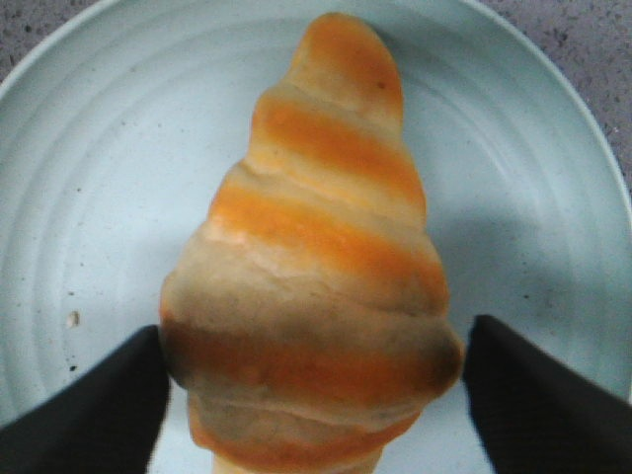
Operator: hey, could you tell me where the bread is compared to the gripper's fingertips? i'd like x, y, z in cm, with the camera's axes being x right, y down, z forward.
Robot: [-0.3, -0.6, -0.6]
